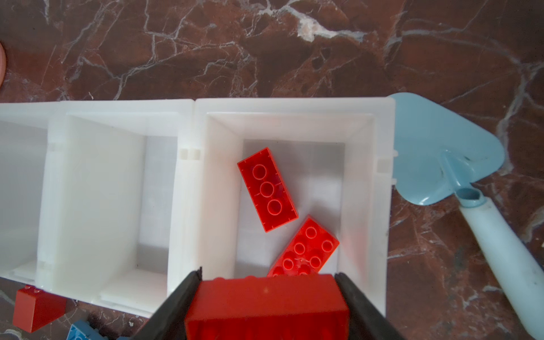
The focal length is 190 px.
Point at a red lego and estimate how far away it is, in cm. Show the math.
Pixel: (265, 184)
Edges: (251, 196), (284, 182)
Span in pixels = sqrt((284 - 251)**2 + (196 - 182)**2) = 36 px
Physical span ~ 3.2 cm
Depth = focal length * physical span / span in pixels = 190 * 3.2 / 36 = 16.9 cm
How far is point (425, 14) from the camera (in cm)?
17.0
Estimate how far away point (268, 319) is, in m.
0.067
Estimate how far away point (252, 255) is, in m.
0.194
